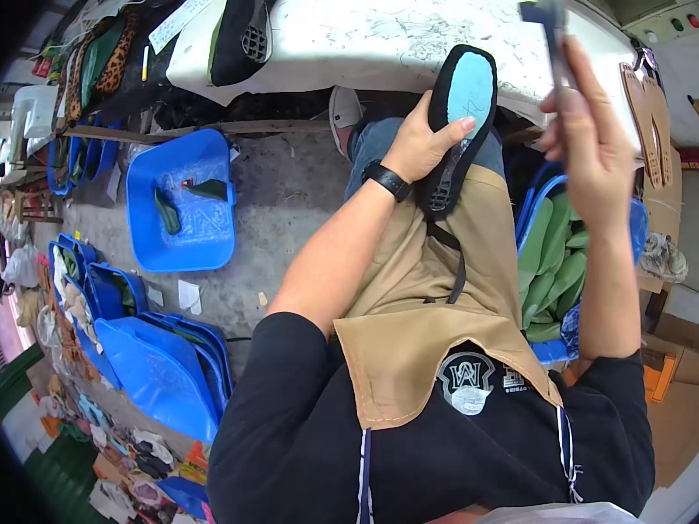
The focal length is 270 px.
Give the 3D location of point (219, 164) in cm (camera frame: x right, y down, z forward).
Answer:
(-54.5, -39.2, 96.8)

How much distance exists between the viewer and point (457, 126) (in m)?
0.27

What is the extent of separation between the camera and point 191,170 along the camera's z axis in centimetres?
97.8

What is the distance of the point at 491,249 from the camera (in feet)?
1.21

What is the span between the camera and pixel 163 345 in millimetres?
698

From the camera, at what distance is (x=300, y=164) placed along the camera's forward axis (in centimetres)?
95.4

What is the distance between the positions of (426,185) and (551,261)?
45.8 cm

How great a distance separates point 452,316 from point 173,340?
875mm

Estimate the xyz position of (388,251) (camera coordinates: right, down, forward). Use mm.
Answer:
(58, -16, 396)

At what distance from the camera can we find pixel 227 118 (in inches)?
34.66

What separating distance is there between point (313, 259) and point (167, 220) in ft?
3.41

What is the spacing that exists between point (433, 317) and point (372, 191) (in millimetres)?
167

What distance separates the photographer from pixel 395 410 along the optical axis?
193 millimetres

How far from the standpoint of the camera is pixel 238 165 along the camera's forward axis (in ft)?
3.15

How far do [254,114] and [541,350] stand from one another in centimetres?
128.4

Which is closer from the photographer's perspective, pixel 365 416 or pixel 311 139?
pixel 365 416

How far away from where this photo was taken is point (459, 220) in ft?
1.26

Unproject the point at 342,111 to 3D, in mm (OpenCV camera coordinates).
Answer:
(-31, -447, 715)

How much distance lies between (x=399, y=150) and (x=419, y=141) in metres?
0.03
